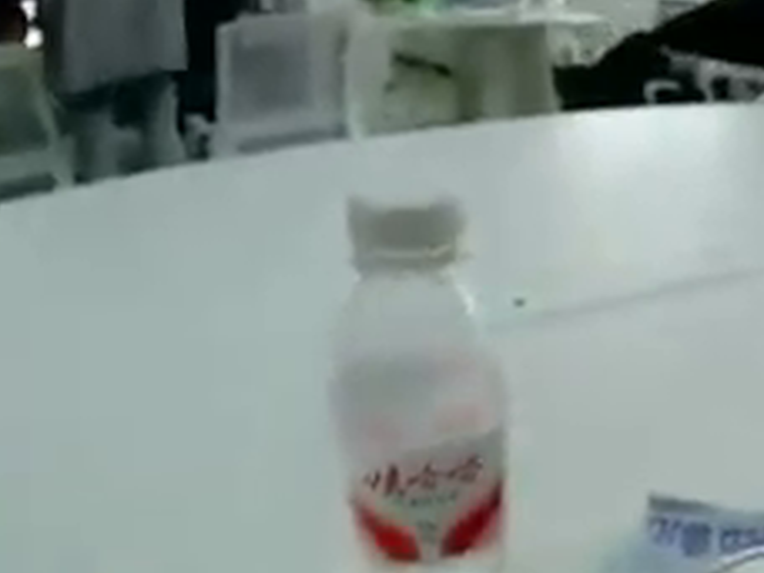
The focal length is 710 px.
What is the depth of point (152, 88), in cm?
191.6
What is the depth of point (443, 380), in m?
0.196
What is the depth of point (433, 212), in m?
0.183
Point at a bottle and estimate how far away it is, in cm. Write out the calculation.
Location: (417, 376)
Opposite edges: (340, 430), (504, 430)
Apparent span = 504 − 340 = 164 px
Physical span ≈ 4.7 cm
Depth = focal length × physical span / apparent span = 710 × 4.7 / 164 = 20.3 cm
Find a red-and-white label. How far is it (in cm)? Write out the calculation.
Location: (423, 504)
Opposite edges: (355, 525), (504, 485)
Apparent span = √((504 − 355)² + (525 − 485)²) = 154 px
Physical span ≈ 4.8 cm
Depth = focal length × physical span / apparent span = 710 × 4.8 / 154 = 22.1 cm
